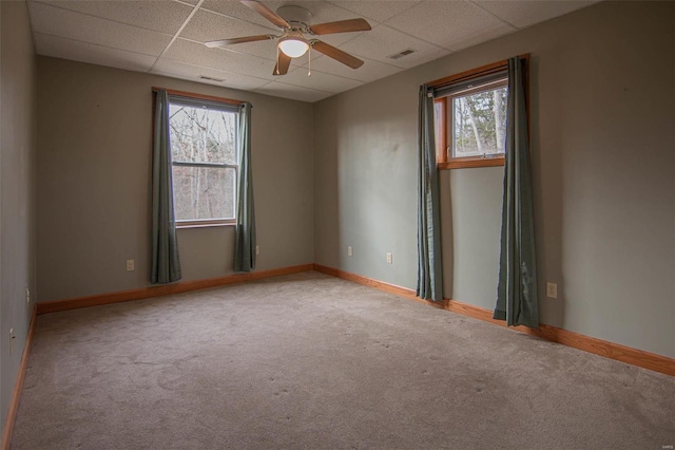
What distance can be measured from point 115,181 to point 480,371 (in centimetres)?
394

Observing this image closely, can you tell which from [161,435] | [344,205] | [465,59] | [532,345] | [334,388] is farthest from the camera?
[344,205]

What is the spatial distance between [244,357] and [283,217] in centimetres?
295

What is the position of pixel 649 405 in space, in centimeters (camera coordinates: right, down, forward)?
(170, 98, 214)

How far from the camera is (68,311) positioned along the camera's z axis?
3854 millimetres

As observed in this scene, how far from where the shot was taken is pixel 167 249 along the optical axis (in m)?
4.38

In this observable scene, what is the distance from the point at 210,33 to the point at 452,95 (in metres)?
2.28

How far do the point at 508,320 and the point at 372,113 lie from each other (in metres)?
2.79

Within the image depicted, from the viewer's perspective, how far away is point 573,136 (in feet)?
9.61

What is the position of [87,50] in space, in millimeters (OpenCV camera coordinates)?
(-2306, -1607, 3613)

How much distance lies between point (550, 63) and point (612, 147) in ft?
2.68

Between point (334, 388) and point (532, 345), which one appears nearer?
point (334, 388)

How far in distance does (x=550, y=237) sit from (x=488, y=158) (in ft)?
2.82

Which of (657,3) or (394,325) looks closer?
(657,3)

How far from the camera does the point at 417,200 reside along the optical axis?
414cm

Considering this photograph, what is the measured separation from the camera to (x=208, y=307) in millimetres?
3988

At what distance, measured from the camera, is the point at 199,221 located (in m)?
4.82

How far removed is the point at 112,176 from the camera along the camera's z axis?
4160 millimetres

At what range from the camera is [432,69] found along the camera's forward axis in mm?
3938

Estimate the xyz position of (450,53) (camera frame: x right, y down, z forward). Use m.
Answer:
(1.08, -1.63, 3.72)

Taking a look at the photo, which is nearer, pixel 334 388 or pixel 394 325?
pixel 334 388

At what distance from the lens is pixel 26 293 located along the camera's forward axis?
2.81 metres

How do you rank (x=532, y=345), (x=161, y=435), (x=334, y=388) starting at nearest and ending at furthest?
(x=161, y=435) → (x=334, y=388) → (x=532, y=345)
